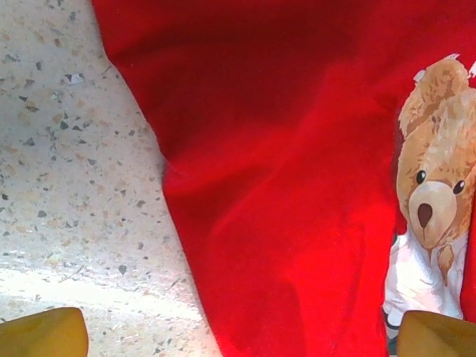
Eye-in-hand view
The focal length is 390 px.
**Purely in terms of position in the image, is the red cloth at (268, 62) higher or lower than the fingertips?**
higher

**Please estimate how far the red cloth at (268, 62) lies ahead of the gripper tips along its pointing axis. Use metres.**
0.087

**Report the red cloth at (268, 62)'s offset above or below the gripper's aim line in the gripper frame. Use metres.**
up by 0.048

